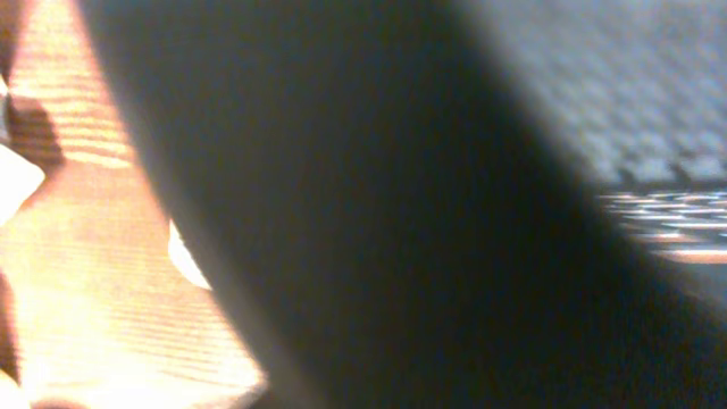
Check: the surface at [467, 68] nearer than 20 cm to camera?
[a] No
[b] Yes
Answer:
a
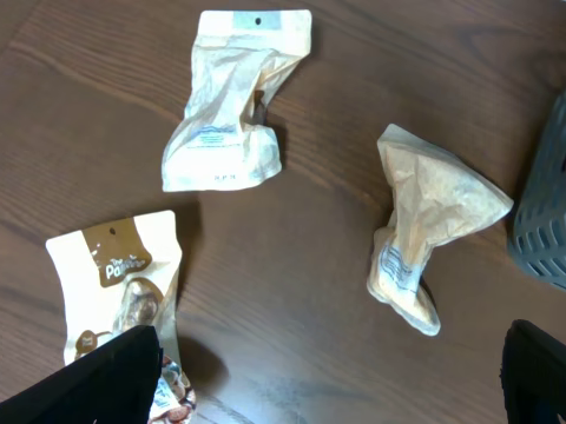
Check: the surface at [558, 309] nearer than 50 cm to camera?
[a] No
[b] Yes
Answer:
b
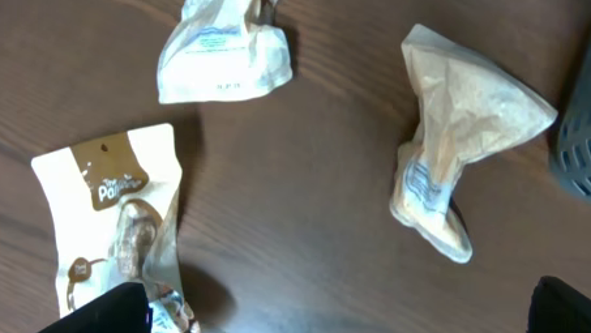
Check: the surface at [423, 213] nearer than 20 cm to camera?
[a] Yes
[b] No
Answer:
b
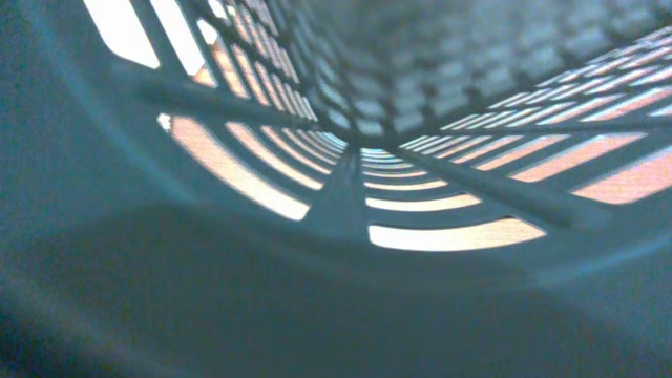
Check: the surface at [384, 28] nearer than 45 cm to camera?
[a] No
[b] Yes
Answer:
b
